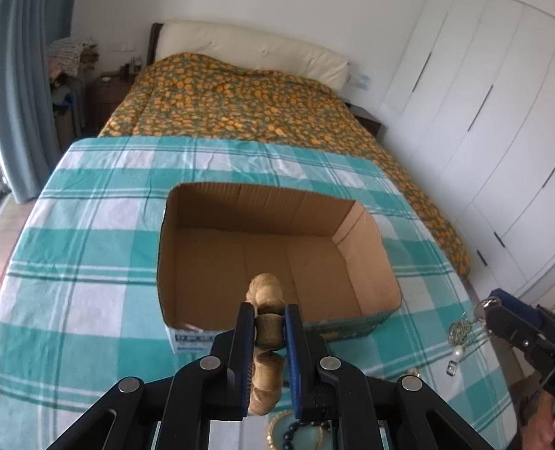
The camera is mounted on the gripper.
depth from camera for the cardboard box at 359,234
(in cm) 42.0 cm.
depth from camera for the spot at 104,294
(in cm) 28.6 cm.
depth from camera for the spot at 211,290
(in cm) 33.5 cm.
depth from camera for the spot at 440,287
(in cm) 47.9 cm.
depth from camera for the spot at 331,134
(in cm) 167.7 cm.
